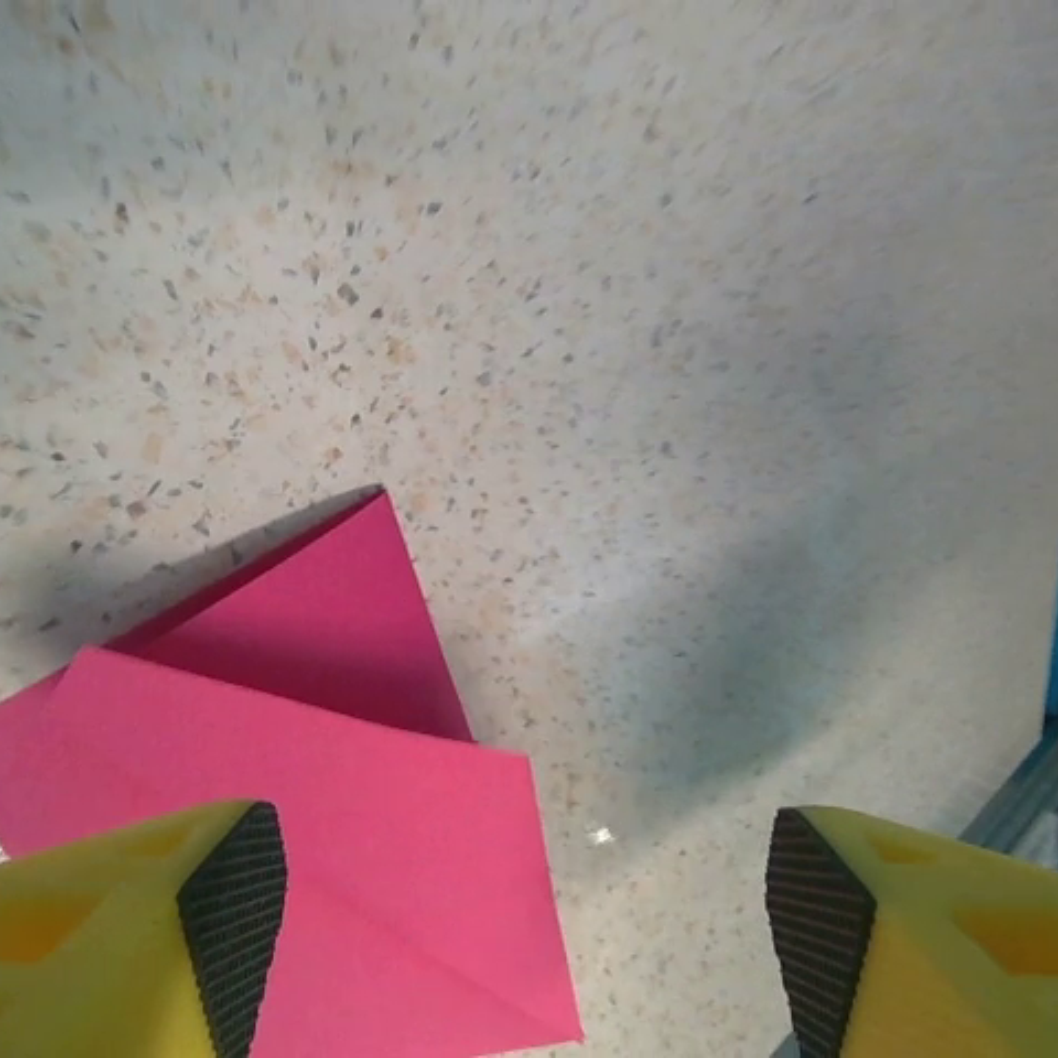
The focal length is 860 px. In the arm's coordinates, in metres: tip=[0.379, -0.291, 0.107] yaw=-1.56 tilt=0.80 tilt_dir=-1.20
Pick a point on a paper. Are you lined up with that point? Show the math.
Paper: at (353, 684)
Going straight down, the gripper lands at: (186, 636)
Offset right in the image ≈ 0.036 m
Offset up in the image ≈ -0.020 m
Image right, in the arm's axes = (cos(yaw), sin(yaw)) = (cos(-1.56), sin(-1.56)) = (0.011, -1.000)
Image up, in the arm's axes = (-sin(yaw), cos(yaw)) = (1.000, 0.011)
Move = offset right * image right + offset up * image up = 0.036 * (0.011, -1.000) + (-0.020) * (1.000, 0.011) = (-0.020, -0.036) m
Target = tip + move = (0.379, -0.291) + (-0.020, -0.036) = (0.359, -0.327) m
Length of the move = sqrt((-0.020)^2 + (-0.036)^2) = 0.041 m
Lined up (within 0.02 m)? 0.041 >= 0.02, so no
